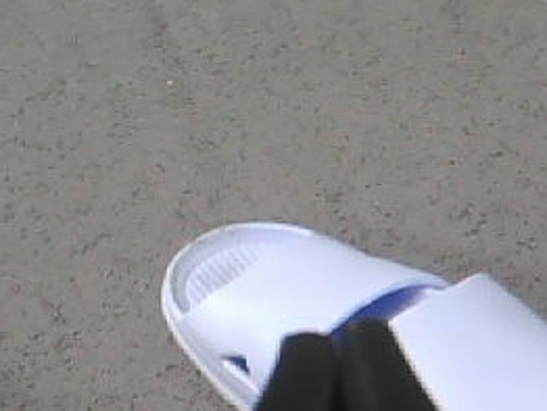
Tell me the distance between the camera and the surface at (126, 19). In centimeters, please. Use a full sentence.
The range from the camera to the surface at (126, 19) is 82.9 cm.
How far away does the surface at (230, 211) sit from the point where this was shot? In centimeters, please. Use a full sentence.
The camera depth at the surface at (230, 211) is 61.1 cm.
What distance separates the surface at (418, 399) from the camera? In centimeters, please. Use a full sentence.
The camera depth at the surface at (418, 399) is 9.5 cm.
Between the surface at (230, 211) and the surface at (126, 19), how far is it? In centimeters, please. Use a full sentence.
The 3D distance between the surface at (126, 19) and the surface at (230, 211) comes to 28.3 cm.
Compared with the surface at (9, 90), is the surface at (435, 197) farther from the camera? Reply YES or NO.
NO
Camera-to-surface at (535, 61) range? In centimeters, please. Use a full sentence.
The photo places the surface at (535, 61) at a depth of 65.1 cm.
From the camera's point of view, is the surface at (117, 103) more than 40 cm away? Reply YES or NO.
YES
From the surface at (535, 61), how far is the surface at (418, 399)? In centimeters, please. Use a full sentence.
In the real scene, the surface at (535, 61) and the surface at (418, 399) are separated by 58.9 cm, point to point.
